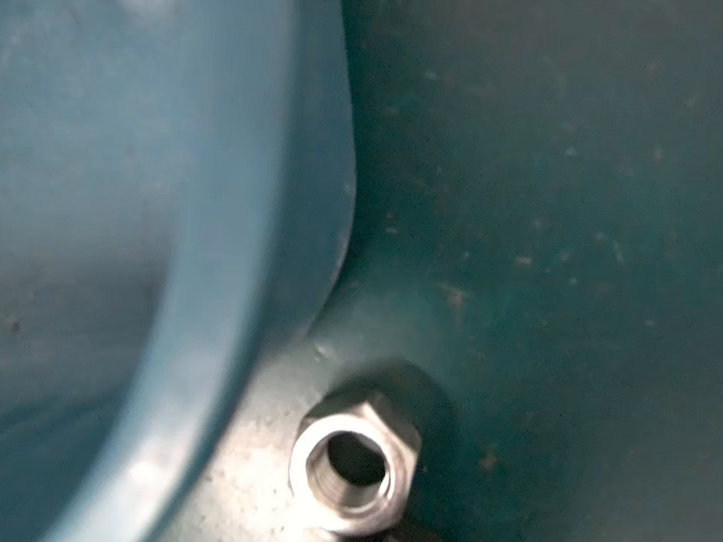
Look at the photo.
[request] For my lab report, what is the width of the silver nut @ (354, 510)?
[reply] Approximately 0.9 inches.
